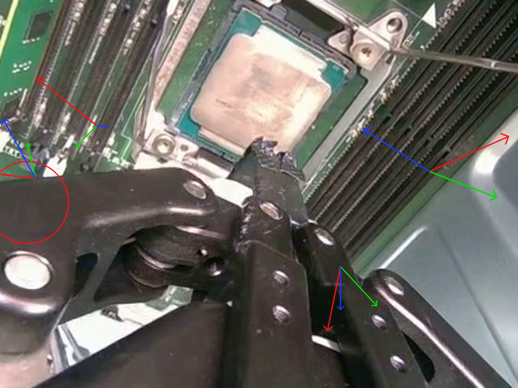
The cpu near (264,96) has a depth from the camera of 18.7 centimeters.
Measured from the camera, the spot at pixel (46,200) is 8.2 centimeters away.
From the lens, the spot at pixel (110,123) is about 19.8 centimeters away.
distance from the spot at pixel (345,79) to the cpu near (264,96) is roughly 3.1 centimeters
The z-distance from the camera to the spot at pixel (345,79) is 19.0 centimeters.
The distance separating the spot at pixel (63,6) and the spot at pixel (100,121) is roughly 4.5 centimeters.
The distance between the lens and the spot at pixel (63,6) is 17.0 centimeters.
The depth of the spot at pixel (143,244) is 10.5 centimeters.
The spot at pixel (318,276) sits 10.8 centimeters from the camera.
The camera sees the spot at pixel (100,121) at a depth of 19.7 centimeters.
